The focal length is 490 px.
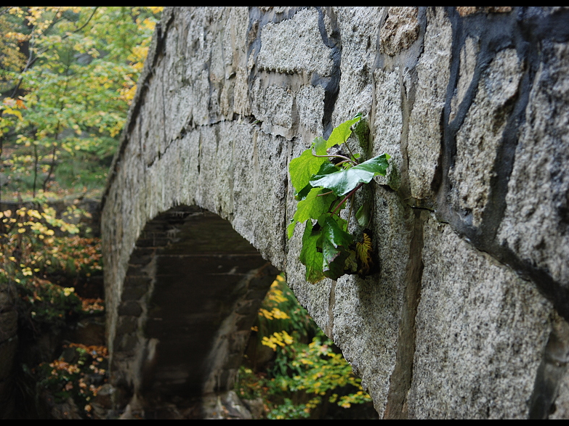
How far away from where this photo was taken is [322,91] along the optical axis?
1.14m

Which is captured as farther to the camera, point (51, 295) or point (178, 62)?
point (51, 295)

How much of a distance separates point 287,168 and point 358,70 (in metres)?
0.41

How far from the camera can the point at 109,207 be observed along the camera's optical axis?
599 centimetres

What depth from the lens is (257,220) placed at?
155 centimetres

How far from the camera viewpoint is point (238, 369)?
5219 mm

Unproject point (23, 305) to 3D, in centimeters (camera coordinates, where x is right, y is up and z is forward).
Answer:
(-302, -107, 567)

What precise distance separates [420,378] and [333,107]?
602 mm

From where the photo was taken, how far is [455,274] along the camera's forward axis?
712 millimetres

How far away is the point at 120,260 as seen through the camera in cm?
457

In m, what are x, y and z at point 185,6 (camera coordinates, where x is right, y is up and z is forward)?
(-0.49, 1.03, 2.42)

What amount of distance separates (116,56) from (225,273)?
190 inches

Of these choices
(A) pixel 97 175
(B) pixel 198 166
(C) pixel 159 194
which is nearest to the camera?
(B) pixel 198 166

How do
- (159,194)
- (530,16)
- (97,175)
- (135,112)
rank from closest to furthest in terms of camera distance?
(530,16), (159,194), (135,112), (97,175)

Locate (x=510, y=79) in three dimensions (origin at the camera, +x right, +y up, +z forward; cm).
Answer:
(28, 17, 60)

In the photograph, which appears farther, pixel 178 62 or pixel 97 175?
pixel 97 175

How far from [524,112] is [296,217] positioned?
450mm

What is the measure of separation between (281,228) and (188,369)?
4.17 m

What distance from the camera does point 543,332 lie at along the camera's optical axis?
22.1 inches

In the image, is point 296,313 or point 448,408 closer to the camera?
point 448,408

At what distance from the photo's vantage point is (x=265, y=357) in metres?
6.14

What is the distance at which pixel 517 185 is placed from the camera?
597 mm

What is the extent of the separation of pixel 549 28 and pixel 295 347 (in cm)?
572
